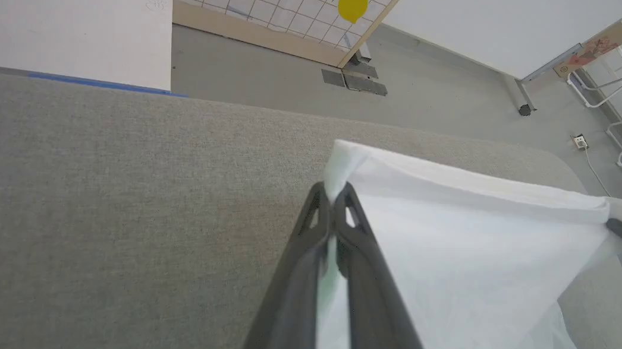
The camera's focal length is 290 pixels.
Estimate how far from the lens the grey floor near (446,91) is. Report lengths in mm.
about 1178 mm
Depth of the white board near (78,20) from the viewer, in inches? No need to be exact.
about 17 in
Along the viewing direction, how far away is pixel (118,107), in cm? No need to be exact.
about 20 cm
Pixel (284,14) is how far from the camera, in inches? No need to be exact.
about 27 in
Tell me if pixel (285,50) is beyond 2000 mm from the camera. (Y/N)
N
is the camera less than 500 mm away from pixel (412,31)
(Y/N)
N
